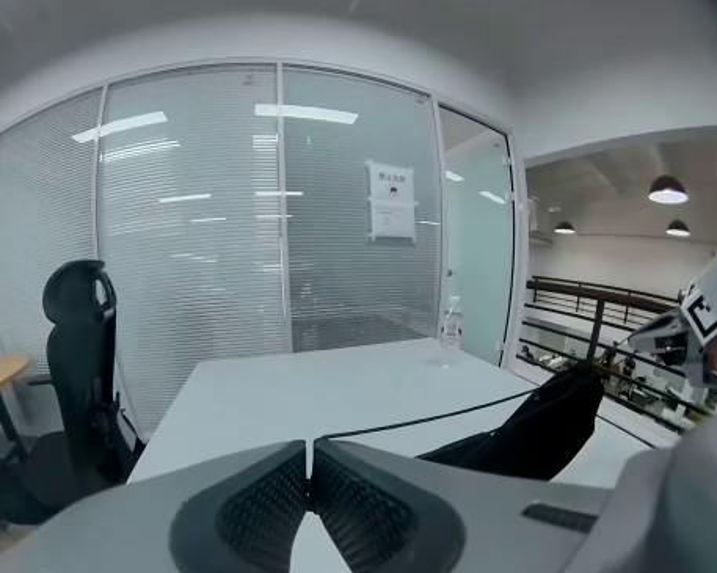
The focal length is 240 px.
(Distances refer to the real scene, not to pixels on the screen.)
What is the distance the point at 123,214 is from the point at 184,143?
0.513 metres

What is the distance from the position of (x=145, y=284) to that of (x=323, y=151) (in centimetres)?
126.3

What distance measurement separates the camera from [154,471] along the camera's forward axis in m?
0.219

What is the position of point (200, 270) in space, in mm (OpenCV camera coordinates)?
(-830, -109, 1087)

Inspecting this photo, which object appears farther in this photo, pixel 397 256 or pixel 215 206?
pixel 397 256

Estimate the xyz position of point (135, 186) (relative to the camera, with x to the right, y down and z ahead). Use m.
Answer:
(-1.150, -0.607, 0.909)

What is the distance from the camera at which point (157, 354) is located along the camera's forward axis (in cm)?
99.1

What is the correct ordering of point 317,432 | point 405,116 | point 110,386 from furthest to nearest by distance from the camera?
point 405,116 → point 110,386 → point 317,432

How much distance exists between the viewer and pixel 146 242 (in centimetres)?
95.5

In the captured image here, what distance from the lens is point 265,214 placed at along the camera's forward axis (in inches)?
47.86

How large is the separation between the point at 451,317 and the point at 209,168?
1345 millimetres

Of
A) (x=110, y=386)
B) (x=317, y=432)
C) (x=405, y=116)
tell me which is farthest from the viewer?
(x=405, y=116)

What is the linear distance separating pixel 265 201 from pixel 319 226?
0.327 m

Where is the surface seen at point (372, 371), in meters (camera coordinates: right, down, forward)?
(0.049, 0.259, 0.704)

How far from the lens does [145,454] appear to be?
0.810 feet

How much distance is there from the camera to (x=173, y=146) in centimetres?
98.3

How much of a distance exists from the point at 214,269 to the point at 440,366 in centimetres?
115.8

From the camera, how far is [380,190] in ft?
4.848

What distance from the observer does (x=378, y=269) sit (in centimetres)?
151.6

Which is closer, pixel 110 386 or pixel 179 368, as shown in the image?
pixel 110 386

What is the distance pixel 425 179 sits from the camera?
162.0 cm

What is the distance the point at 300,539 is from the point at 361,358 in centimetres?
63.2
